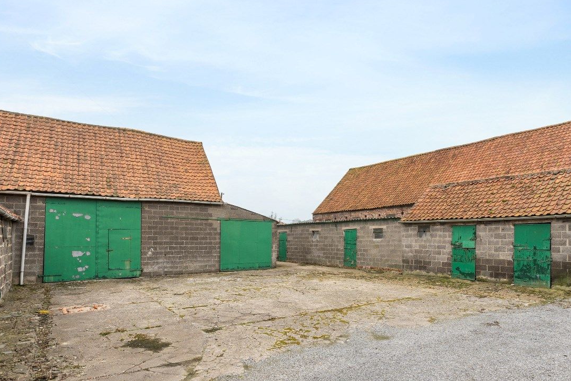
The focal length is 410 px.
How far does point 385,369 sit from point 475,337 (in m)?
2.18

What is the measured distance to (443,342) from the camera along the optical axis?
575cm

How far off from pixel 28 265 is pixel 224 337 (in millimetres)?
10153

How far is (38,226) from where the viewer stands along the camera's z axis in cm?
1386

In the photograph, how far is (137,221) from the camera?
610 inches

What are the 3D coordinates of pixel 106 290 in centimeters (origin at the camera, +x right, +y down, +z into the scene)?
(-499, 284, 1200)

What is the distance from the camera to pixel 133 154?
57.4 ft

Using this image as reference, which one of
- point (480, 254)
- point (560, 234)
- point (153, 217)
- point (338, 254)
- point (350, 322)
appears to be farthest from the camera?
point (338, 254)

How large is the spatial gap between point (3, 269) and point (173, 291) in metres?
4.00

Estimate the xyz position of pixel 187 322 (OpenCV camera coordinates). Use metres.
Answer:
(-1.72, 2.37, 7.47)

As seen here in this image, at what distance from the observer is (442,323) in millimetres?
7039

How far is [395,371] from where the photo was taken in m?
4.54

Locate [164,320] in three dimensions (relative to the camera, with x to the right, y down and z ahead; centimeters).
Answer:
(-219, 239, 771)

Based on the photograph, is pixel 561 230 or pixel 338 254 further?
pixel 338 254

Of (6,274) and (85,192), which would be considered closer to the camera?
(6,274)

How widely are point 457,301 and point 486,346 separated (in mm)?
4148

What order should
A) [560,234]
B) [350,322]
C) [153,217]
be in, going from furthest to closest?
1. [153,217]
2. [560,234]
3. [350,322]

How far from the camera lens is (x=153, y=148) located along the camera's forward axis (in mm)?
18348

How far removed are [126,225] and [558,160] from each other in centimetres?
1767

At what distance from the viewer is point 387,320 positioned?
24.1ft

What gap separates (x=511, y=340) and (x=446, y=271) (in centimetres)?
855

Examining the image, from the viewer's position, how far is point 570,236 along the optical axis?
1046cm

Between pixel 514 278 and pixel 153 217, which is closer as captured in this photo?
pixel 514 278
